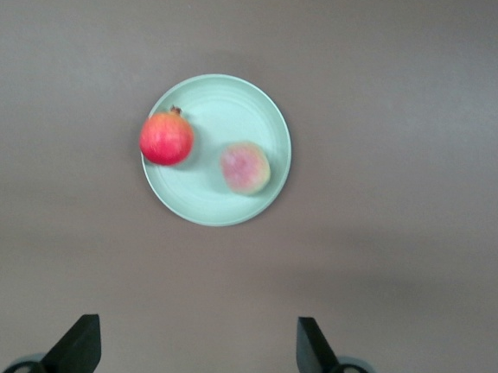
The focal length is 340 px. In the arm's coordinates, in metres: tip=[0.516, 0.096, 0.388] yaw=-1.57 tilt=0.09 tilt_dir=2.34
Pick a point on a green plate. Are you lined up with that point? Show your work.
Green plate: at (227, 110)
Going straight down, the gripper lands at: (229, 198)
Error right in the image ≈ -0.002 m
Error up in the image ≈ 0.136 m
Image right, in the arm's axes = (cos(yaw), sin(yaw)) = (cos(-1.57), sin(-1.57)) = (0.001, -1.000)
Image up, in the arm's axes = (-sin(yaw), cos(yaw)) = (1.000, 0.001)
Move = error right × image right + error up × image up = -0.002 × (0.001, -1.000) + 0.136 × (1.000, 0.001) = (0.136, 0.002) m
New position = tip + move = (0.516, 0.096) + (0.136, 0.002) = (0.652, 0.098) m
Length of the move = √(0.136² + 0.002²) = 0.136 m
Lined up (within 0.02 m)? 0.136 ≥ 0.02, so no
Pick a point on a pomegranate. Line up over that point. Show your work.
Pomegranate: at (166, 140)
Going straight down, the gripper lands at: (229, 198)
Error right in the image ≈ -0.085 m
Error up in the image ≈ 0.091 m
Image right, in the arm's axes = (cos(yaw), sin(yaw)) = (cos(-1.57), sin(-1.57)) = (0.001, -1.000)
Image up, in the arm's axes = (-sin(yaw), cos(yaw)) = (1.000, 0.001)
Move = error right × image right + error up × image up = -0.085 × (0.001, -1.000) + 0.091 × (1.000, 0.001) = (0.091, 0.085) m
New position = tip + move = (0.516, 0.096) + (0.091, 0.085) = (0.607, 0.181) m
Length of the move = √(0.091² + 0.085²) = 0.125 m
Lined up already (within 0.02 m)? 0.125 ≥ 0.02, so no
